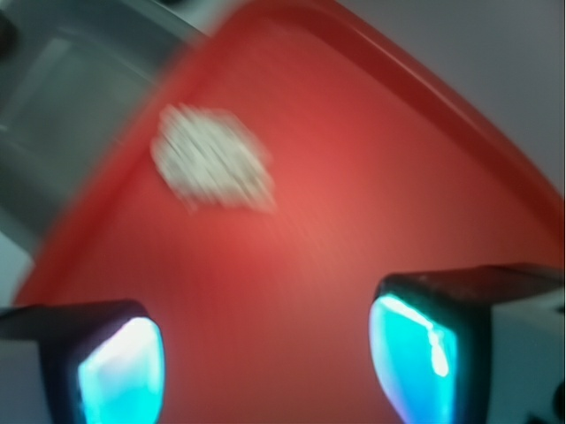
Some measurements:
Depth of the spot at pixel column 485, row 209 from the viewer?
198 mm
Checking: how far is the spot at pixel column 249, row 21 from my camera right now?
192 mm
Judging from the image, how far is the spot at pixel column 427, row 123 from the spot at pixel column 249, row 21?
142 mm
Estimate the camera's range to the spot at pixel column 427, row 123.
200 mm
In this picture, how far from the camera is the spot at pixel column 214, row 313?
179 mm
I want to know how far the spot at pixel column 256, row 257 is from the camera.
184 mm
